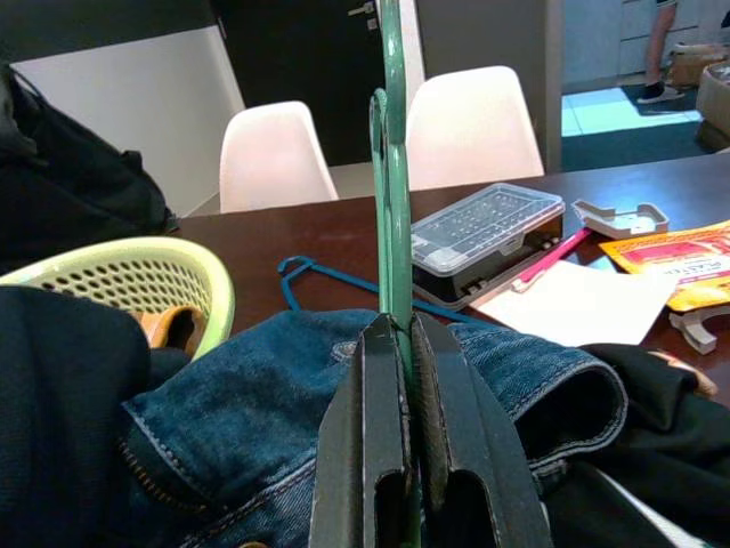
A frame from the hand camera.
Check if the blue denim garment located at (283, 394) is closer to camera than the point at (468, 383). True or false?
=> False.
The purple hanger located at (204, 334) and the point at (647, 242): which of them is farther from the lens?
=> No purple hanger in this image.
